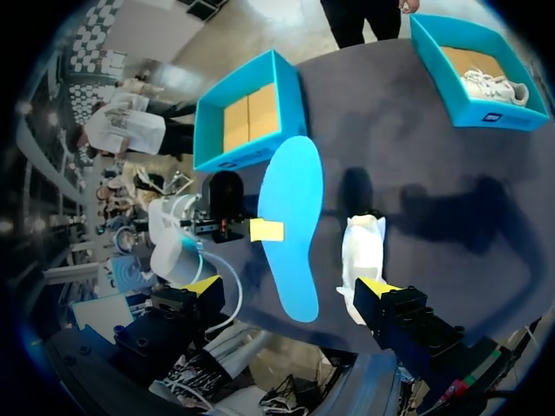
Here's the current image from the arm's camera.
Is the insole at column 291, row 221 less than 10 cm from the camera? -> no
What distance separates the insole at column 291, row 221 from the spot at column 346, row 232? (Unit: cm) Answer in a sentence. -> The direct distance between the insole at column 291, row 221 and the spot at column 346, row 232 works out to 19.0 cm.
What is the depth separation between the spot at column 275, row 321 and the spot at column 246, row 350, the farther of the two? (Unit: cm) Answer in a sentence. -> Depth-wise, the spot at column 246, row 350 exceeds the spot at column 275, row 321 by 66.9 cm.
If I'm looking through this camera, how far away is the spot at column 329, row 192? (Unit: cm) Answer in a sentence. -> The distance between the lens and the spot at column 329, row 192 is 46.7 cm.
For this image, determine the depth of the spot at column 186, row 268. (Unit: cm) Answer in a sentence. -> Relative to the camera, the spot at column 186, row 268 sits at a depth of 33.3 cm.
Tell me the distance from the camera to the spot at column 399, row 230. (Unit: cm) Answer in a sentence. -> From the viewpoint of this photo, the spot at column 399, row 230 is 37.9 cm away.
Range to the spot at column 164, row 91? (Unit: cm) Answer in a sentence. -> The spot at column 164, row 91 has a depth from the camera of 301.3 cm.
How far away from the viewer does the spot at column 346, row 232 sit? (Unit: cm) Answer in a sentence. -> The spot at column 346, row 232 is at a depth of 35.7 cm.
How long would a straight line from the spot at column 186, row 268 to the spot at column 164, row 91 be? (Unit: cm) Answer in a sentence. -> The direct distance between the spot at column 186, row 268 and the spot at column 164, row 91 works out to 510.7 cm.
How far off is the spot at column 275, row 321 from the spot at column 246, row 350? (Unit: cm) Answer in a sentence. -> Taking depth into account, the spot at column 246, row 350 and the spot at column 275, row 321 are 111.8 cm apart.
